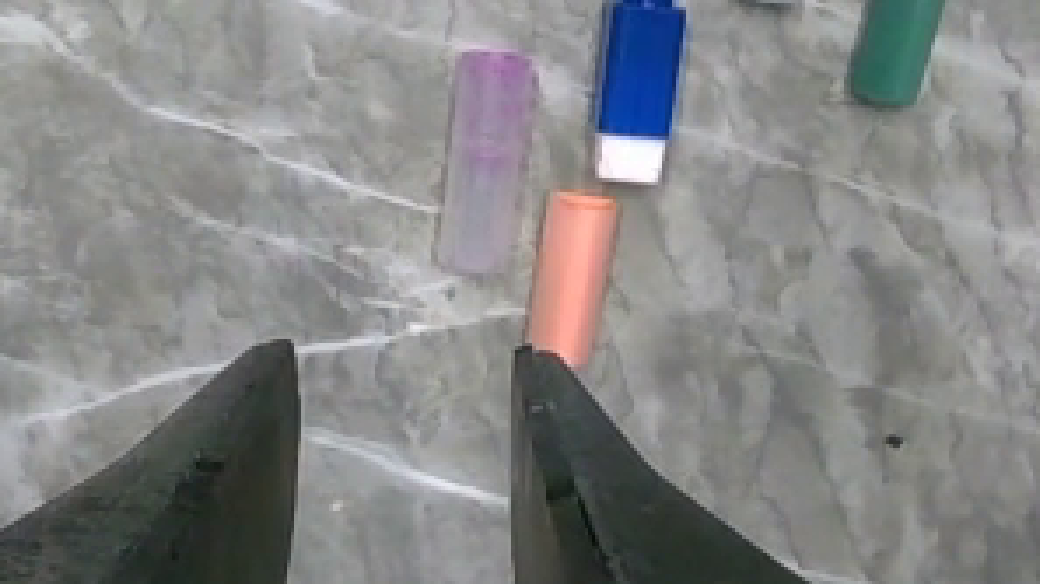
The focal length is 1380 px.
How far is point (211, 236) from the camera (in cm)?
25.4
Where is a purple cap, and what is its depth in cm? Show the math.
Position in the image: (495, 92)
Endpoints: (475, 275), (499, 53)
Apparent span = √((499 − 475)² + (275 − 53)²) = 223 px
Actual span ≈ 4.2 cm
Depth = focal length × actual span / apparent span = 1380 × 4.2 / 223 = 26.0 cm
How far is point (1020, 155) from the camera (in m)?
0.254
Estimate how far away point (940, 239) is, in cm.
25.8
